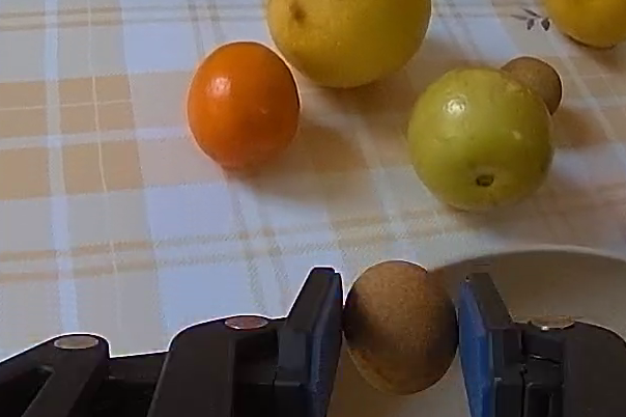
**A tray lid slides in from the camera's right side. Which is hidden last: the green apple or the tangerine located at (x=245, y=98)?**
The tangerine

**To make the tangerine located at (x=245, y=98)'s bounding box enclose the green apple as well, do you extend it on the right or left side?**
Right

